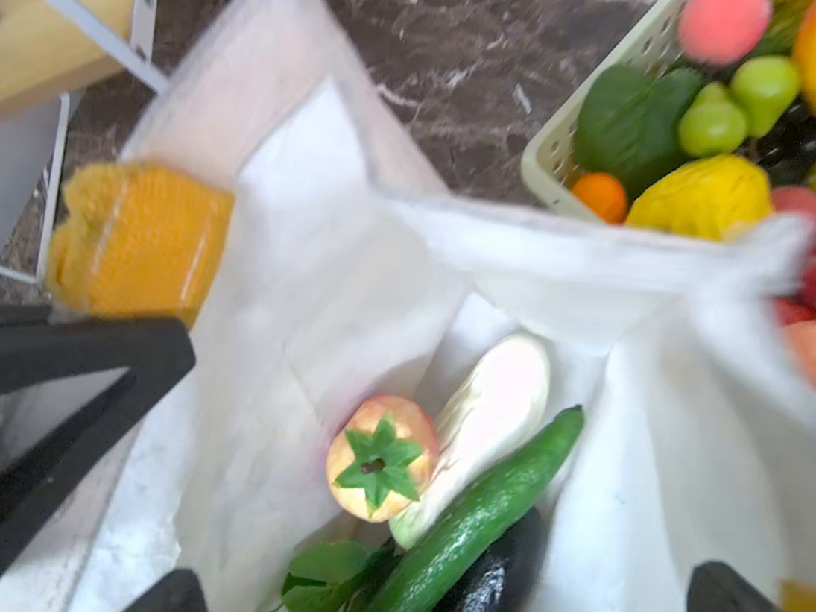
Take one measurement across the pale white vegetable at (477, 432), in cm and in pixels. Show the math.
Actual size ≈ 12.4 cm
Edges: (392, 534), (548, 348)
Apparent size = √((548 − 392)² + (534 − 348)²) = 243 px
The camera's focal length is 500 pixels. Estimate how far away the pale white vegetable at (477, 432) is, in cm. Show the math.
Depth = focal length × actual size ÷ apparent size = 500 × 12.4 ÷ 243 = 25.5 cm
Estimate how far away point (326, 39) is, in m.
0.139
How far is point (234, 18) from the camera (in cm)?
12.8
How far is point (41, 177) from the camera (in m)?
0.519
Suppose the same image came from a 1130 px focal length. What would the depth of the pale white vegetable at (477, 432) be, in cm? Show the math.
Depth = focal length × actual size ÷ apparent size = 1130 × 12.4 ÷ 243 = 57.7 cm
